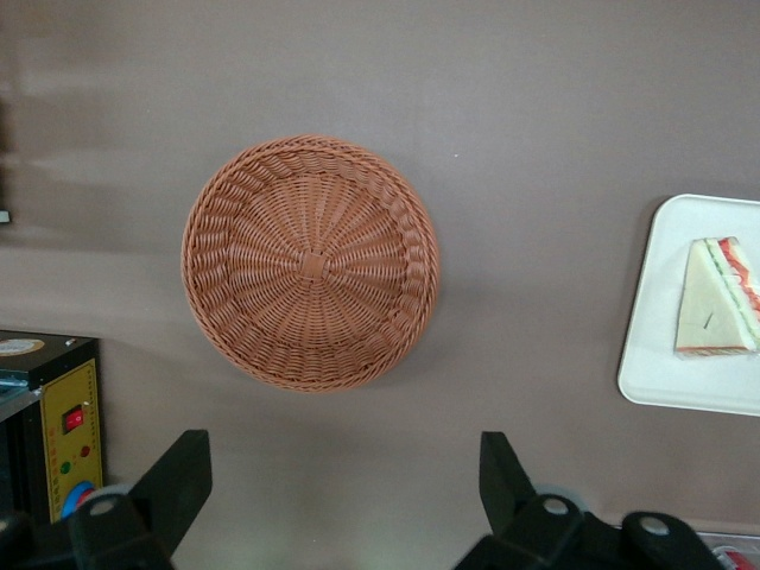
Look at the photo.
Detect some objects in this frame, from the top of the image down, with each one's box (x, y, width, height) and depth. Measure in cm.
brown wicker basket: [182, 135, 257, 257]; 56.1 cm
white rectangular plate: [619, 195, 141, 221]; 58.4 cm
sandwich wedge: [676, 236, 84, 120]; 52.9 cm
black and yellow machine: [0, 330, 103, 194]; 52.9 cm

